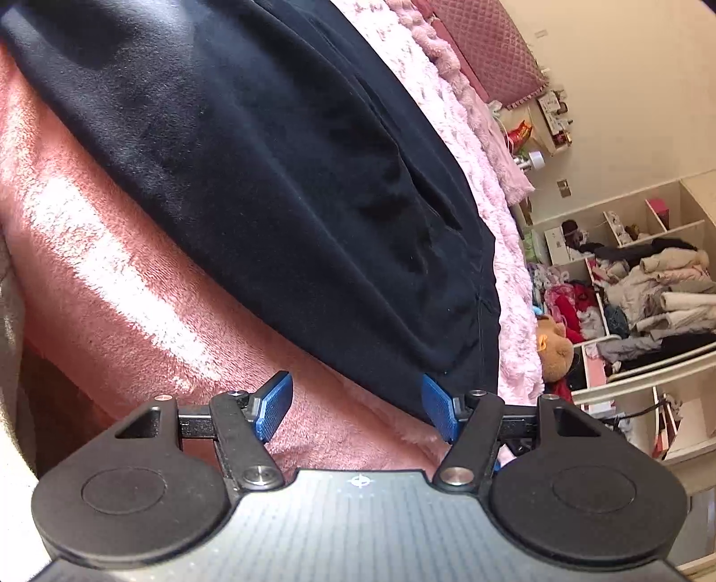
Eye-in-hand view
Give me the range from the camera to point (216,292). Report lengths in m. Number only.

0.163

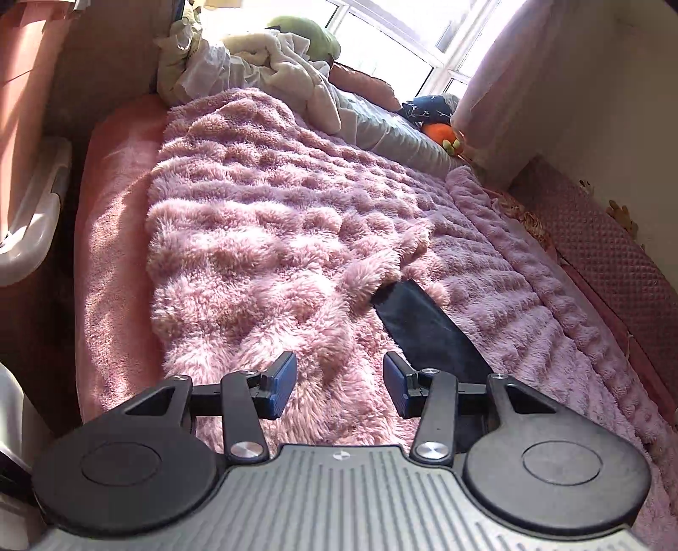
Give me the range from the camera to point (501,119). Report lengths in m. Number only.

1.280

